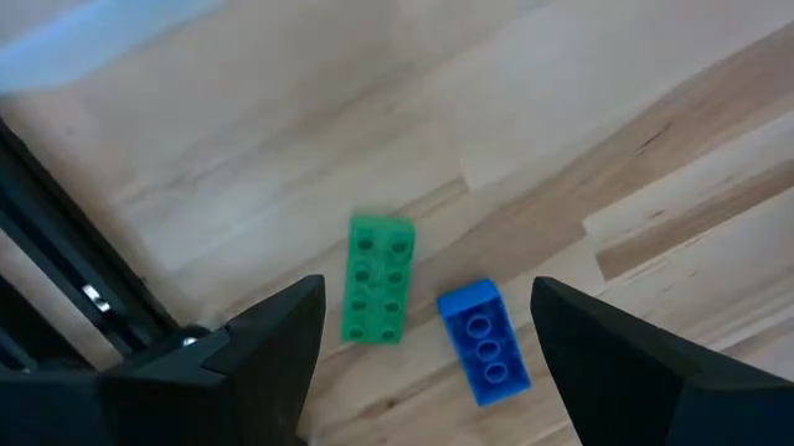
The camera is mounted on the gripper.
Q: For the green block, is its width over 1 centimeter?
A: yes
Q: Is the blue brick more than 7 centimeters in width?
A: no
Q: What size is the blue brick along its longest edge? Tell me briefly.
A: It measures roughly 6.6 centimeters.
